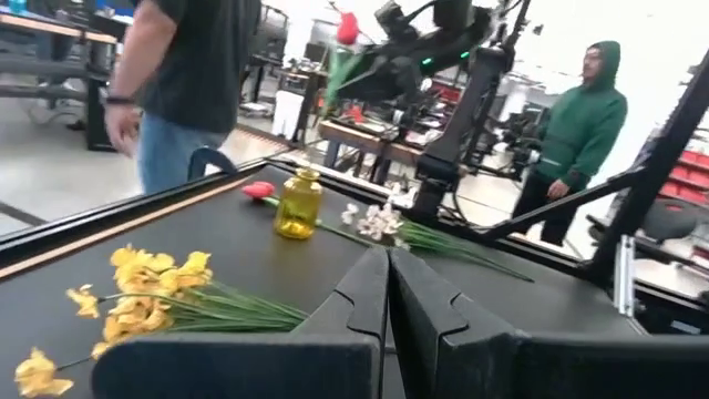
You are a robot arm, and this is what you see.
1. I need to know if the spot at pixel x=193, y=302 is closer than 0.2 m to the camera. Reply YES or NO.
NO
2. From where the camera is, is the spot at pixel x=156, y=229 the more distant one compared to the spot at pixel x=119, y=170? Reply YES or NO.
NO
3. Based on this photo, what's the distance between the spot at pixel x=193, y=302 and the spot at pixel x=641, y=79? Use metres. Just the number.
4.41
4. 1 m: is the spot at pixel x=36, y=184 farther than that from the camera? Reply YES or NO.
YES
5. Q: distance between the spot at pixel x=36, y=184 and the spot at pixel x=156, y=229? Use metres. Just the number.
2.45
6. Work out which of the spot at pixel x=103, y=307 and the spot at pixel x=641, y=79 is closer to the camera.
spot at pixel x=103, y=307
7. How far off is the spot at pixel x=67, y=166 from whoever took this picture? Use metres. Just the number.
2.52
